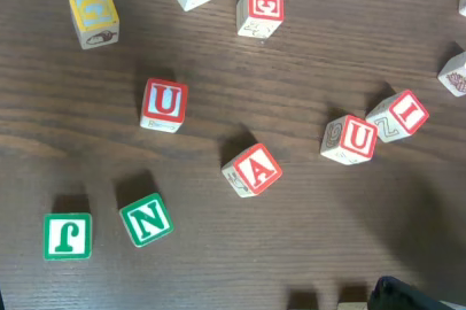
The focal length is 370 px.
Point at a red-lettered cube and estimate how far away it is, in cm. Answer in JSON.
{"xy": [253, 171], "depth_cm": 28.0}
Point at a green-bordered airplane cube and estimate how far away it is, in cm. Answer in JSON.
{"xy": [146, 217], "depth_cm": 26.0}
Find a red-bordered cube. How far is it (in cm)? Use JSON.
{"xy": [261, 7], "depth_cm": 30.2}
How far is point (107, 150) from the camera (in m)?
0.29
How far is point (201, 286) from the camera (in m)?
0.29
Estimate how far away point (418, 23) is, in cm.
36.9
